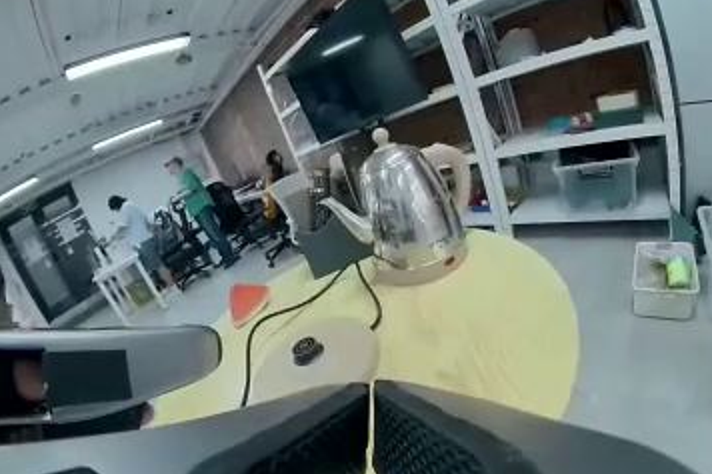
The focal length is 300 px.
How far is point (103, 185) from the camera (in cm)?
460.1
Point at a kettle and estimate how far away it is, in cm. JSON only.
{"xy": [415, 233], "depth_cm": 41.7}
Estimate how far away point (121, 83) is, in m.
3.003
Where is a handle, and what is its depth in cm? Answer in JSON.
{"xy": [439, 155], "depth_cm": 47.1}
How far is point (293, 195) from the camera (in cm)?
60.5
